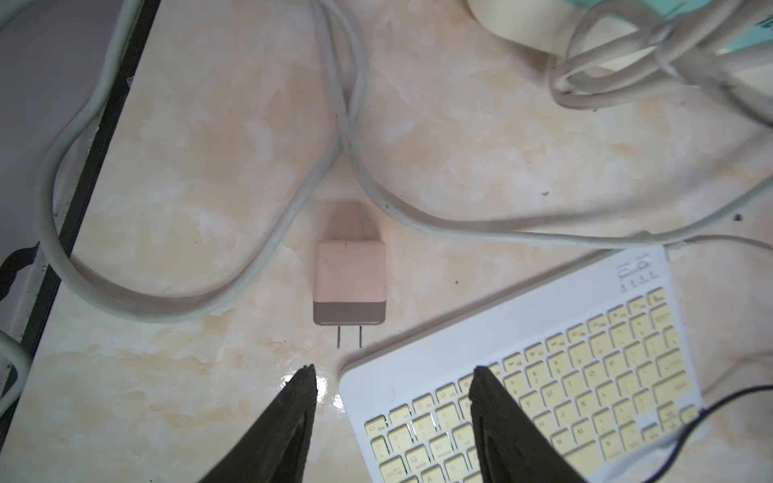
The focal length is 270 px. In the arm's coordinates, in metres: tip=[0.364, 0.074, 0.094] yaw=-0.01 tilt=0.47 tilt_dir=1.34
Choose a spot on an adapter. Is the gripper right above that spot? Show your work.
Adapter: at (349, 284)
Spot straight below the gripper: (378, 330)
Offset right in the picture ≈ -0.016 m
Offset up in the picture ≈ 0.024 m
Picture right, in the arm's axes = (cos(yaw), sin(yaw)) = (cos(-0.01), sin(-0.01)) = (1.000, -0.010)
Picture up, in the arm's axes = (-sin(yaw), cos(yaw)) = (0.010, 1.000)
Move = offset right × picture right + offset up × picture up = -0.016 × (1.000, -0.010) + 0.024 × (0.010, 1.000) = (-0.016, 0.024) m
Goal = tip + move = (0.364, 0.074) + (-0.016, 0.024) = (0.348, 0.098) m
Length of the move = √((-0.016)² + 0.024²) = 0.029 m
Lined up (within 0.02 m)? 0.029 ≥ 0.02, so no
